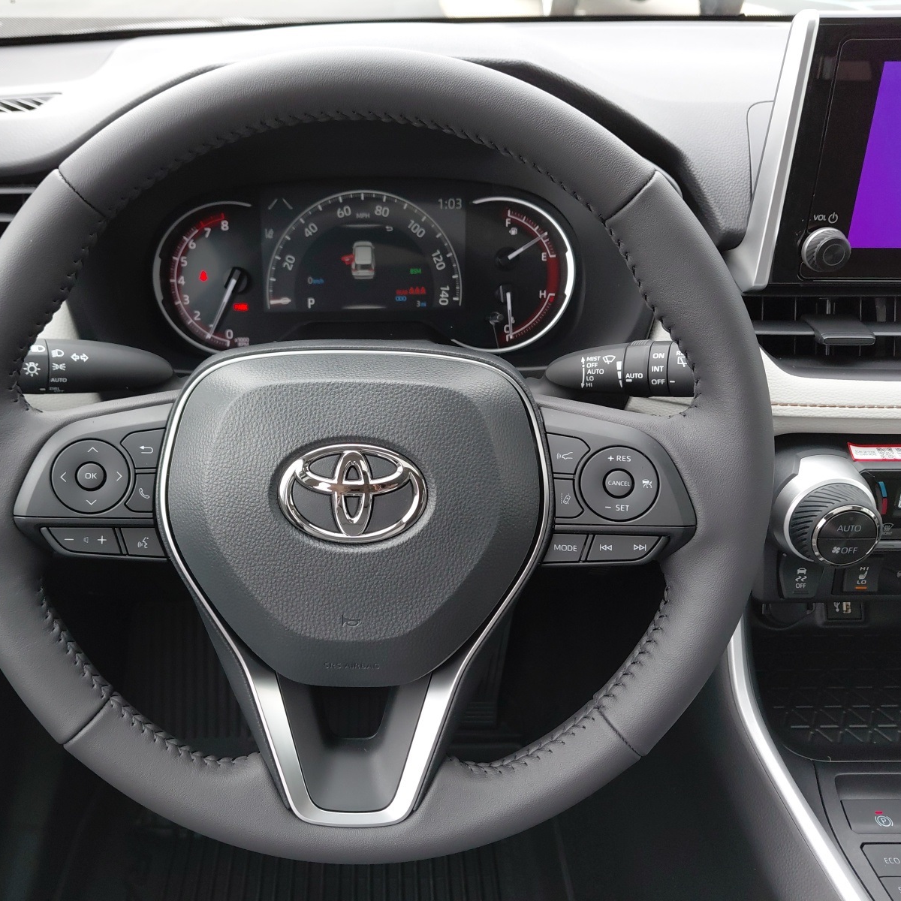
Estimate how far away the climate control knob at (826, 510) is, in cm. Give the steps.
Endpoints: (826, 454), (826, 565)
Real size ≈ 6.6 cm
Size in pixels = 565 - 454 = 111 px
Focal length ≈ 870 px
Depth = focal length × real size / size in pixels = 870 × 6.6 / 111 = 51.7 cm
